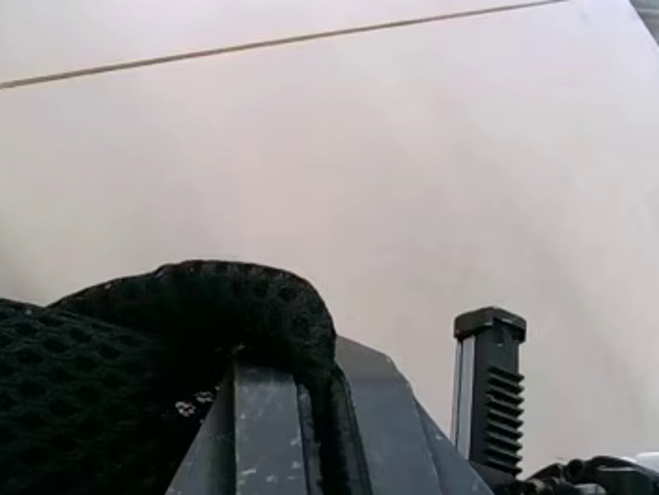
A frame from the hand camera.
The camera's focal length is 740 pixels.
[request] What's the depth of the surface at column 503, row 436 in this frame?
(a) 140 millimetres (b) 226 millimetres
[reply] (a)
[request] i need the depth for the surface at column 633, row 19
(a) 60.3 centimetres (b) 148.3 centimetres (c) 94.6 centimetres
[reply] (a)
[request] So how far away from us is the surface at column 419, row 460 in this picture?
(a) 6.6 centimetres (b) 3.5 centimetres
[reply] (a)
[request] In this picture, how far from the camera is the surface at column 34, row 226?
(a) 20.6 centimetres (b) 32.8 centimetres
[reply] (a)
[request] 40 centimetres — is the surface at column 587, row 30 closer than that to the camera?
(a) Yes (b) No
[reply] (b)
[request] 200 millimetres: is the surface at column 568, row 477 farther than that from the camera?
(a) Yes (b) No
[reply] (b)
